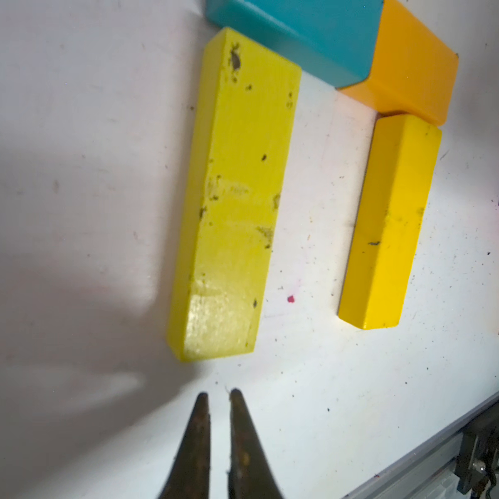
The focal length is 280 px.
what's the forward distance to the yellow block located at (248, 80) from the fingertips along the gripper's pointing direction
(A) 12mm (B) 26mm
(B)
Is the teal block located at (319, 33) leftward or rightward of the gripper?
(A) right (B) left
(A)
how much to move the arm left or right and up or down so it lines up with the yellow block located at (248, 80)
(A) right: 9mm, down: 91mm (B) right: 9mm, up: 91mm
(B)
